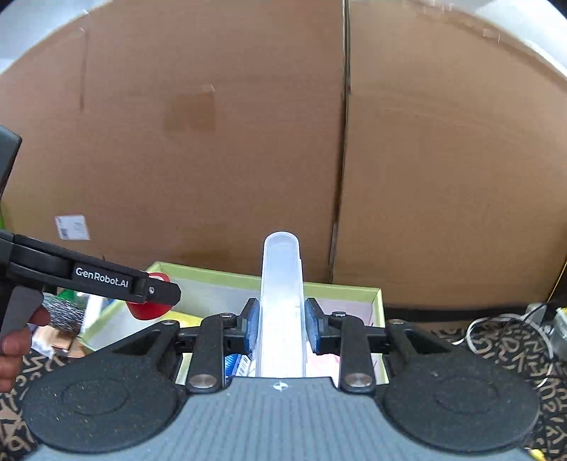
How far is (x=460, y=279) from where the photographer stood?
350 mm

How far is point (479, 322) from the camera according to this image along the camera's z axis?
350 mm

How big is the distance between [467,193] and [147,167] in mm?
430

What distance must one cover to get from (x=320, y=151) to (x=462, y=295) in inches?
13.05

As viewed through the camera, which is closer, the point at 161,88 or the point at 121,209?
the point at 161,88

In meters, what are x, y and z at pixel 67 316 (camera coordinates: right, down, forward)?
(-0.290, 0.101, 0.255)

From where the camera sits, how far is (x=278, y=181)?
30.4cm

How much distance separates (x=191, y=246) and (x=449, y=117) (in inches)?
14.95

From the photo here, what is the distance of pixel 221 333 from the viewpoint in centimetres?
8.1

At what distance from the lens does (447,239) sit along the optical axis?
32.4 cm

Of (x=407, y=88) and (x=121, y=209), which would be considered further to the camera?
(x=121, y=209)

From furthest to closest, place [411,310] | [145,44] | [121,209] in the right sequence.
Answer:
[411,310]
[121,209]
[145,44]

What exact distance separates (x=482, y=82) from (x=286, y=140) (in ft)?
0.95

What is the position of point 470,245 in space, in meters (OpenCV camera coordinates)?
(0.284, 0.007, 0.326)

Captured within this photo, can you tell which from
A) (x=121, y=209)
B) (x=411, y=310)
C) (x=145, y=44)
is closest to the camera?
(x=145, y=44)

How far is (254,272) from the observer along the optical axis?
0.35 meters

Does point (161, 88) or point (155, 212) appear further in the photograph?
point (155, 212)

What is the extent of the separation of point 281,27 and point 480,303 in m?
0.53

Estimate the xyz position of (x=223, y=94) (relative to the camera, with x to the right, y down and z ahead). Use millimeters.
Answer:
(-68, -167, 261)

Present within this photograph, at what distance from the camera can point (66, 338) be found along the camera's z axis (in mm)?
256

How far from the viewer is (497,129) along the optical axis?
0.25 m

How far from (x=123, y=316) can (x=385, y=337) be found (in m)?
0.27

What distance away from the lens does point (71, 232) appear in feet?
1.09
